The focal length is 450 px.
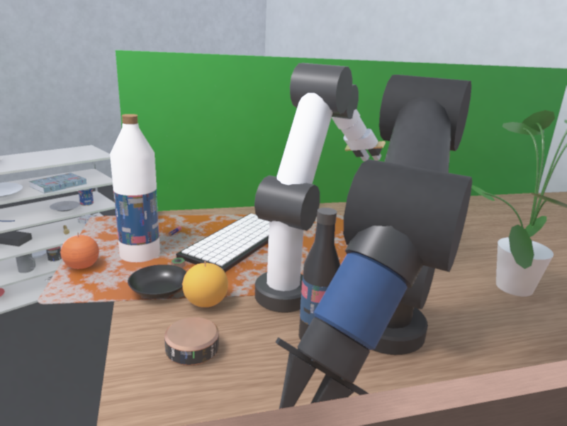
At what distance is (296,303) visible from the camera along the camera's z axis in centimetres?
82.8

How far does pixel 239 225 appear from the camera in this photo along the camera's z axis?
3.801ft

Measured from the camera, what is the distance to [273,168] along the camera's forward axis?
5.007 ft

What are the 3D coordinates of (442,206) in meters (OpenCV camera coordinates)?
(0.152, -0.006, 0.430)

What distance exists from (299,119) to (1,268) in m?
2.305

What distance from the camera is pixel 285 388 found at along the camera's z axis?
1.439ft

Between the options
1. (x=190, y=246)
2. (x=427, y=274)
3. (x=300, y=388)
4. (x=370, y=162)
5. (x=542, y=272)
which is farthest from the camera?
(x=190, y=246)

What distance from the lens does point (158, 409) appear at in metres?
0.608

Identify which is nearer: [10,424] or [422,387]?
[422,387]

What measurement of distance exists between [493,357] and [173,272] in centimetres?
61.1

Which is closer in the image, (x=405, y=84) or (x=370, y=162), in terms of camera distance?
(x=370, y=162)

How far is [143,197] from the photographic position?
93.9 cm

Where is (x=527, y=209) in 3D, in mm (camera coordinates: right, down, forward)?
(784, -13, 1442)

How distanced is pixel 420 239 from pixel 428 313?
18.48 inches

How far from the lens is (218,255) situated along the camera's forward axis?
0.998 m

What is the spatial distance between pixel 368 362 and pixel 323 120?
1.366ft

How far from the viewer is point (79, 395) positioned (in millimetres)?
1830
